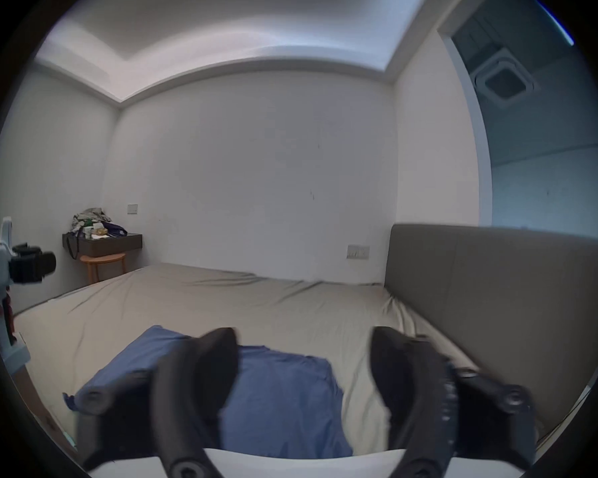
Q1. Determine whether the surface at <305, 389> is positioned farther from the camera than the surface at <296, 96>.
A1. no

Q2. Estimate the distance between the camera and the surface at <449, 292>. Answer in a sentence.
A2. The range from the camera to the surface at <449, 292> is 62.9cm.

Q3. which one closer to camera, the surface at <322, 363> or the surface at <445, 243>? Answer in a sentence.
A3. Of the surface at <322, 363> and the surface at <445, 243>, the camera is closer to the surface at <322, 363>.

Q4. camera to the surface at <305, 294> distance pls
Answer in a sentence.
A4. The surface at <305, 294> appears at a camera distance of 114.8cm.

Q5. I'd like the distance from the camera to the surface at <323, 234>. Answer in a sentence.
A5. Along the camera's viewing axis, the surface at <323, 234> is 140.7cm out.

Q6. How far do you reckon the surface at <305, 294> is from the surface at <445, 243>? Answer in a sentence.
A6. In the real scene, the surface at <305, 294> and the surface at <445, 243> are separated by 84.7cm, point to point.

Q7. Estimate, in the real 3D scene, the distance from the surface at <322, 363> to the surface at <296, 96>. Answer in a sentence.
A7. The Euclidean distance from the surface at <322, 363> to the surface at <296, 96> measures 180.8cm.

